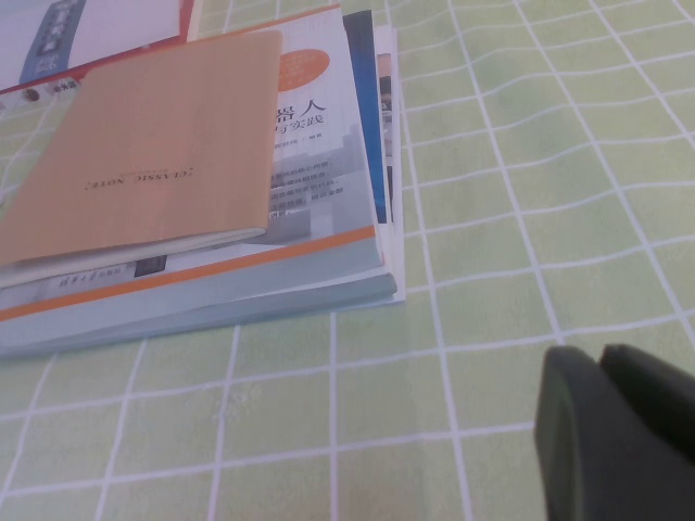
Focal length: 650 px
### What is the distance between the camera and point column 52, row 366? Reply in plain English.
Looking through the camera, point column 52, row 366 is about 33.6 centimeters away.

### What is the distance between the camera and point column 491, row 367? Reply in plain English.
Looking through the camera, point column 491, row 367 is about 27.0 centimeters away.

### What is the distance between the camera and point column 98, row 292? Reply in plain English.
Looking through the camera, point column 98, row 292 is about 31.7 centimeters away.

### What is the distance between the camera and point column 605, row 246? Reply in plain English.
Looking through the camera, point column 605, row 246 is about 30.1 centimeters away.

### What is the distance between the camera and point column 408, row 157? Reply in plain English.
Looking through the camera, point column 408, row 157 is about 38.8 centimeters away.

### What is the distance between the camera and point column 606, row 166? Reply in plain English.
Looking through the camera, point column 606, row 166 is about 33.8 centimeters away.

